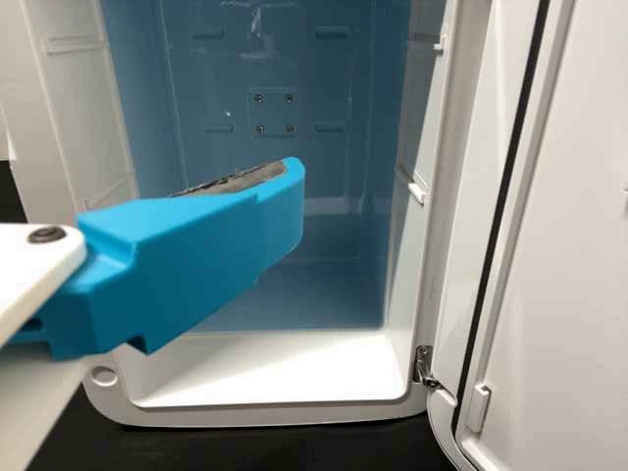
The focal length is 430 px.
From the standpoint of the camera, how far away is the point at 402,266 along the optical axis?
0.31 meters

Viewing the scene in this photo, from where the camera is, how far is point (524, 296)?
221mm

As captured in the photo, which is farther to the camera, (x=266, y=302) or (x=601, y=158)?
(x=266, y=302)

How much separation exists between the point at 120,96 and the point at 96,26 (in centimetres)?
4.7

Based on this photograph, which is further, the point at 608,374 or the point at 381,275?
the point at 381,275

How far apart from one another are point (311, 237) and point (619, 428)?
0.31 m

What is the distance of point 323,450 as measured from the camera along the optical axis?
322 mm

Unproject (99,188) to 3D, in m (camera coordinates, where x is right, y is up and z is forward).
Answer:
(-0.146, 0.030, 0.291)

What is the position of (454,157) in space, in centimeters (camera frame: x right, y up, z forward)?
(7.9, 4.3, 24.2)

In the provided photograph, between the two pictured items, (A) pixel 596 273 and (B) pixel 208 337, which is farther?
(B) pixel 208 337

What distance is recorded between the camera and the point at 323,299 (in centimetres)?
41.7

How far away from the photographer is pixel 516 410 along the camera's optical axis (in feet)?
0.78

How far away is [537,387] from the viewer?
0.732 feet

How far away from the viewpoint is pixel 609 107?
0.17m

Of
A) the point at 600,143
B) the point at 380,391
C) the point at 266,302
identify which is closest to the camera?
the point at 600,143

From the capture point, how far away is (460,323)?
26.1 centimetres

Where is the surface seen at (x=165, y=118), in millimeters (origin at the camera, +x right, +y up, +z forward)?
(-133, 103, 382)

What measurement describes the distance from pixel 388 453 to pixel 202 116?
320mm

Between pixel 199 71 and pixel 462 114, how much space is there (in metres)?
0.24

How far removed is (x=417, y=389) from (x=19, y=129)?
30.9 centimetres

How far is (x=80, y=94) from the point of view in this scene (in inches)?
10.52

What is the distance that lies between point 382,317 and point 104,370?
0.22 meters

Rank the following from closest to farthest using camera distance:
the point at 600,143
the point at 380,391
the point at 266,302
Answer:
the point at 600,143 → the point at 380,391 → the point at 266,302
